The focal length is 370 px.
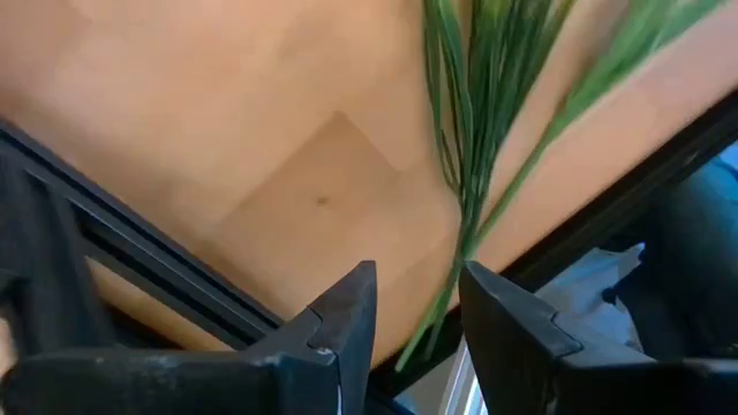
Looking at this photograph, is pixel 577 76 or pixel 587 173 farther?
pixel 587 173

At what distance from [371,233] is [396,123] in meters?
0.068

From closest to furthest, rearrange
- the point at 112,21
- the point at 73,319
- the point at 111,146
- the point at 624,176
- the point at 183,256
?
the point at 73,319 → the point at 112,21 → the point at 111,146 → the point at 183,256 → the point at 624,176

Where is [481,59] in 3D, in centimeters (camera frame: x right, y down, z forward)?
(5.5, -7.6, 18.6)

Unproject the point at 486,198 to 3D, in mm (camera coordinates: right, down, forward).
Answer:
(69, -7, 228)

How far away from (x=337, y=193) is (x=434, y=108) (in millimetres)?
70

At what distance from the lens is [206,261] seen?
220 mm

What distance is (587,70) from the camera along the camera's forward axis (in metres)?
0.202

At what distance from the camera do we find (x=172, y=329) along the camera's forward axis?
0.756ft

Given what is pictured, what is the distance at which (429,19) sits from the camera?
0.580 ft

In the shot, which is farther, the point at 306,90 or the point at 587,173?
the point at 587,173

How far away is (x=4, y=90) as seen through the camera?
166 mm

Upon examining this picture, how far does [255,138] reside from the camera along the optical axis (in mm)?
192

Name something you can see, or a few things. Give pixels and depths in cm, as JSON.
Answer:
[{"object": "stems", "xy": [462, 173], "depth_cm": 21.4}]

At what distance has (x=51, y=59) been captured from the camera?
16.4cm

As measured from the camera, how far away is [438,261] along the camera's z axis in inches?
9.66

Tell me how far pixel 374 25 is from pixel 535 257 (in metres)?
0.175

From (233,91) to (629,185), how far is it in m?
0.241
